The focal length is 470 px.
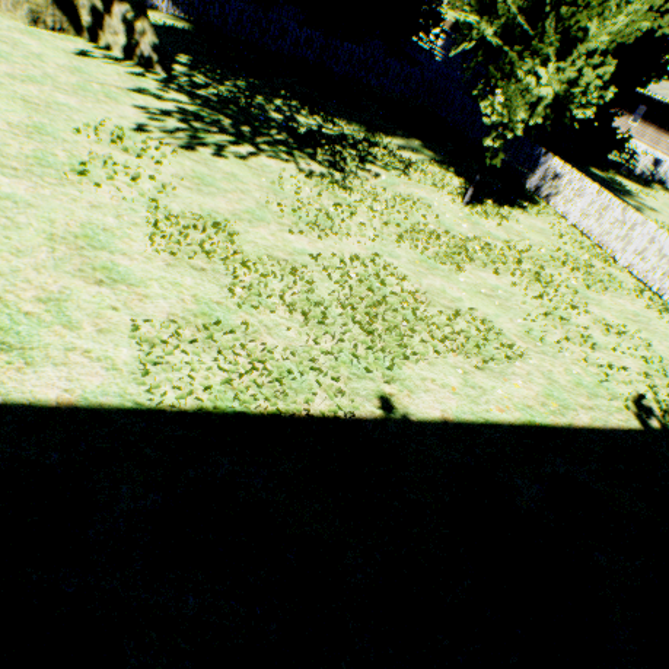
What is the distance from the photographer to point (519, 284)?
959 centimetres

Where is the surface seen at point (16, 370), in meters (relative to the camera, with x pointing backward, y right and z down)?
(-4.18, -2.81, 0.33)

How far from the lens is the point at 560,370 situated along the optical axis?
735 centimetres

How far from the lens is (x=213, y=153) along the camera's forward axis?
10.1 meters

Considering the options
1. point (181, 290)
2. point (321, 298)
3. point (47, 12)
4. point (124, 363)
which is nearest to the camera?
point (124, 363)

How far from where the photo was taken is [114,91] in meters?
10.8

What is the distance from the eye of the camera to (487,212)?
41.9ft

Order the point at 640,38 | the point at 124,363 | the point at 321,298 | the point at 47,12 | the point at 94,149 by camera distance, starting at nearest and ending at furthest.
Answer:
the point at 124,363 < the point at 321,298 < the point at 94,149 < the point at 47,12 < the point at 640,38

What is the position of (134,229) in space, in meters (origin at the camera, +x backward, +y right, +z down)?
(-6.61, -2.75, -1.43)

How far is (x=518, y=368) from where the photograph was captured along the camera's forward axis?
276 inches

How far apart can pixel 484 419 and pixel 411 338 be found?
1.50 meters

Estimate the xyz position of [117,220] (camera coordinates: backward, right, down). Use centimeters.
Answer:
(-664, -300, -155)

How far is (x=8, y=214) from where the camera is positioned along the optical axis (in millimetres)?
5938

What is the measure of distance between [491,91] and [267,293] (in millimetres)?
8858

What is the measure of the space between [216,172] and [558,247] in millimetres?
8830

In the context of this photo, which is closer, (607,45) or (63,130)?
(63,130)

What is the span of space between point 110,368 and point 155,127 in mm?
7198

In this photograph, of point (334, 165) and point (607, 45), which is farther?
point (334, 165)

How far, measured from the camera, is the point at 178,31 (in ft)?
59.6

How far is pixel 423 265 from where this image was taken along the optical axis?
28.9 ft

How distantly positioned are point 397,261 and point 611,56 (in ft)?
85.2

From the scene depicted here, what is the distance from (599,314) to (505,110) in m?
4.96

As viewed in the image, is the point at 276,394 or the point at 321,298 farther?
the point at 321,298
